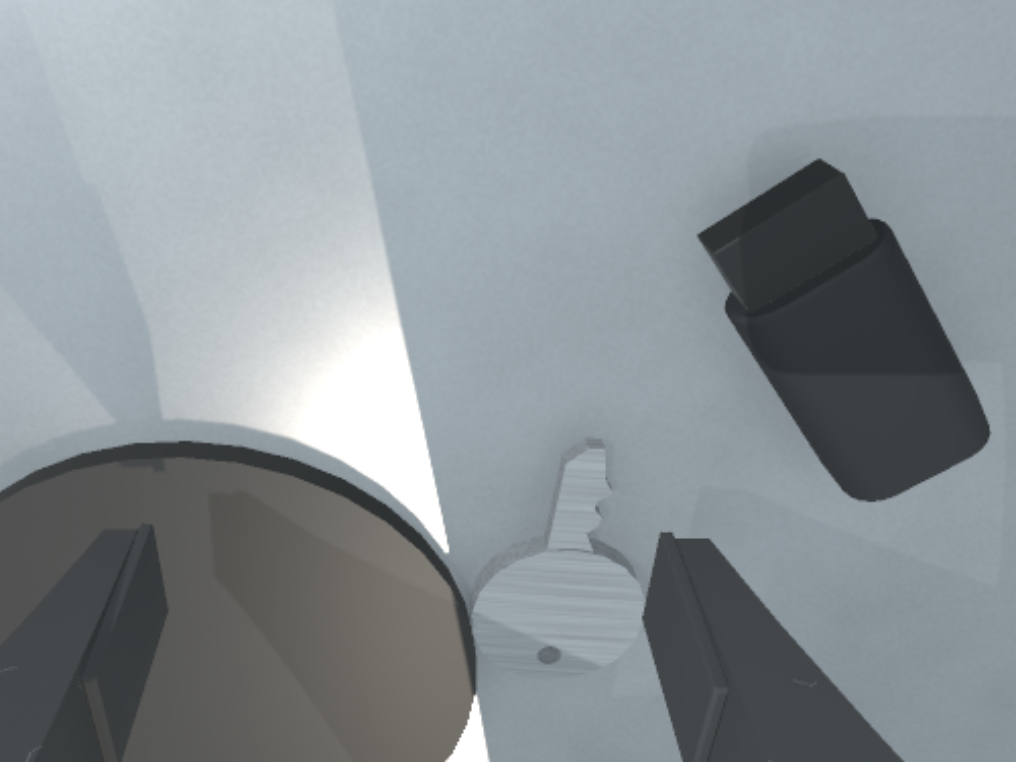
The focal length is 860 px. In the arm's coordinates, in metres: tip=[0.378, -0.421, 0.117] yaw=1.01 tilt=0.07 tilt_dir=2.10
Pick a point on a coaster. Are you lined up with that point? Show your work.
Coaster: at (257, 624)
Going straight down, the gripper lands at: (402, 481)
Error right in the image ~ -0.024 m
Error up in the image ~ -0.024 m
Image right, in the arm's axes = (cos(yaw), sin(yaw)) = (cos(1.01), sin(1.01)) = (0.532, 0.847)
Image up, in the arm's axes = (-sin(yaw), cos(yaw)) = (-0.847, 0.532)
Move = error right * image right + error up * image up = -0.024 * (0.532, 0.847) + (-0.024) * (-0.847, 0.532) = (0.008, -0.033) m
Goal = tip + move = (0.378, -0.421) + (0.008, -0.033) = (0.386, -0.454) m
Length of the move = sqrt(0.008**2 + (-0.033)**2) = 0.034 m
Lined up (within 0.02 m)? 0.034 >= 0.02, so no
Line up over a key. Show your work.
Key: at (559, 586)
Going straight down, the gripper lands at: (402, 481)
Error right in the image ~ 0.024 m
Error up in the image ~ -0.018 m
Image right, in the arm's axes = (cos(yaw), sin(yaw)) = (cos(1.01), sin(1.01)) = (0.532, 0.847)
Image up, in the arm's axes = (-sin(yaw), cos(yaw)) = (-0.847, 0.532)
Move = error right * image right + error up * image up = 0.024 * (0.532, 0.847) + (-0.018) * (-0.847, 0.532) = (0.028, 0.011) m
Goal = tip + move = (0.378, -0.421) + (0.028, 0.011) = (0.406, -0.410) m
Length of the move = sqrt(0.028**2 + 0.011**2) = 0.030 m
Lined up already (within 0.02 m)? 0.030 >= 0.02, so no
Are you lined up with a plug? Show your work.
Plug: at (846, 336)
Going straight down, the gripper lands at: (402, 481)
Error right in the image ~ 0.055 m
Error up in the image ~ 0.031 m
Image right, in the arm's axes = (cos(yaw), sin(yaw)) = (cos(1.01), sin(1.01)) = (0.532, 0.847)
Image up, in the arm's axes = (-sin(yaw), cos(yaw)) = (-0.847, 0.532)
Move = error right * image right + error up * image up = 0.055 * (0.532, 0.847) + 0.031 * (-0.847, 0.532) = (0.003, 0.063) m
Goal = tip + move = (0.378, -0.421) + (0.003, 0.063) = (0.381, -0.358) m
Length of the move = sqrt(0.003**2 + 0.063**2) = 0.063 m
Lined up (within 0.02 m)? 0.063 >= 0.02, so no
